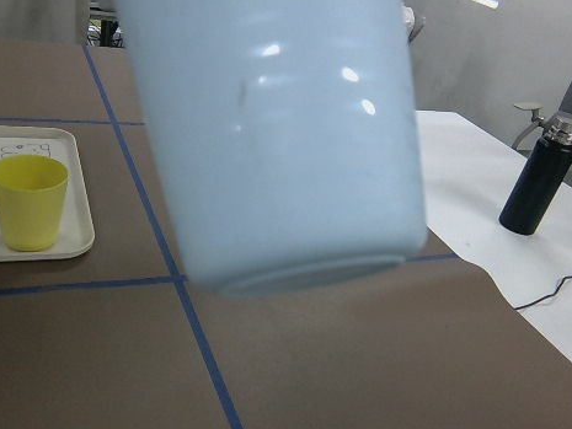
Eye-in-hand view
Q1. Compute the depth of the point at (197, 6) in camera coordinates. Give it in cm. Reply in plain English.
A1. Around 14.3 cm.

Q2. Compute the depth of the cup near (273, 103) in camera coordinates. Give it in cm. Reply in plain English.
A2. Around 14.2 cm.

Q3. Compute the depth of the point at (121, 216) in camera coordinates. Give it in cm. Reply in plain English.
A3. Around 68.7 cm.

Q4. Compute the depth of the point at (543, 235) in camera coordinates. Give it in cm. Reply in plain English.
A4. Around 115.1 cm.

Q5. Compute the depth of the point at (514, 331) in camera coordinates. Give it in cm. Reply in plain English.
A5. Around 67.4 cm.

Q6. Compute the depth of the point at (212, 180) in camera coordinates. Give it in cm. Reply in plain English.
A6. Around 14.8 cm.

Q7. Compute the depth of the point at (303, 208) in camera coordinates. Give it in cm. Reply in plain English.
A7. That's 14.2 cm.

Q8. please estimate depth for the point at (540, 409)
Give it in cm. Reply in plain English.
A8. Close to 57.2 cm.

